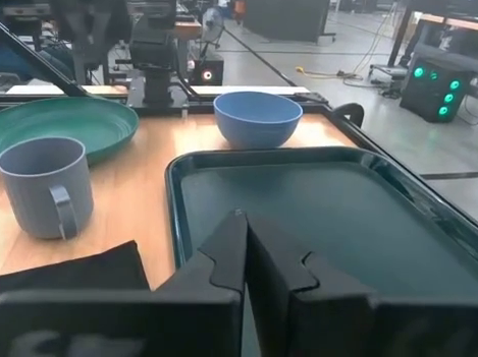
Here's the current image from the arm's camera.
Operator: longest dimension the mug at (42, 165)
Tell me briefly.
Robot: close to 11.5 centimetres
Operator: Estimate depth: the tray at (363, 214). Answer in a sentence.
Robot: It's about 42.9 centimetres away.
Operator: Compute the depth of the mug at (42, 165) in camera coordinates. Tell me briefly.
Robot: Somewhere near 37.9 centimetres.
